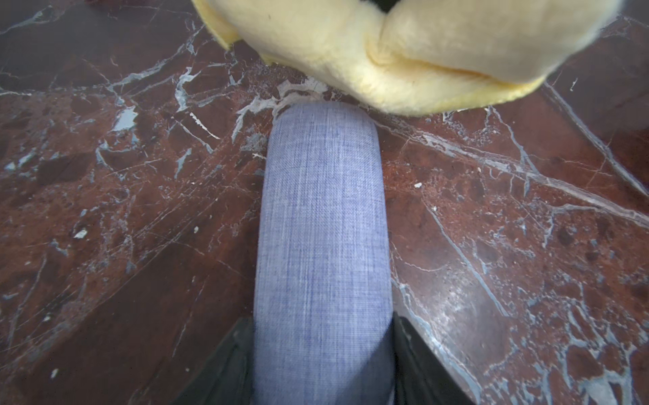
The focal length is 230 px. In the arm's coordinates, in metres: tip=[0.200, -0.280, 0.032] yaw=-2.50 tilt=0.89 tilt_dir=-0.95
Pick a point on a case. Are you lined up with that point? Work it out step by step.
Case: pixel (323, 228)
Spot straight below the gripper: (323, 330)
Error right in the image ≈ 0.000 m
Error up in the image ≈ 0.036 m
Image right, in the arm's axes = (cos(yaw), sin(yaw)) = (cos(-2.50), sin(-2.50)) = (-0.801, -0.598)
Image up, in the arm's axes = (-sin(yaw), cos(yaw)) = (0.598, -0.801)
Move = error right × image right + error up × image up = 0.000 × (-0.801, -0.598) + 0.036 × (0.598, -0.801) = (0.022, -0.029) m
Target = tip + move = (0.200, -0.280) + (0.022, -0.029) = (0.222, -0.309) m
Length of the move = √(0.022² + (-0.029)²) = 0.036 m
Lined up (within 0.02 m)? 0.036 ≥ 0.02, so no
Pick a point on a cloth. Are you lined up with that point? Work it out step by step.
Cloth: pixel (404, 46)
Spot straight below the gripper: (323, 330)
Error right in the image ≈ 0.028 m
Error up in the image ≈ 0.089 m
Image right, in the arm's axes = (cos(yaw), sin(yaw)) = (cos(-2.50), sin(-2.50)) = (-0.801, -0.598)
Image up, in the arm's axes = (-sin(yaw), cos(yaw)) = (0.598, -0.801)
Move = error right × image right + error up × image up = 0.028 × (-0.801, -0.598) + 0.089 × (0.598, -0.801) = (0.031, -0.088) m
Target = tip + move = (0.200, -0.280) + (0.031, -0.088) = (0.231, -0.368) m
Length of the move = √(0.031² + (-0.088)²) = 0.093 m
Lined up (within 0.02 m)? 0.093 ≥ 0.02, so no
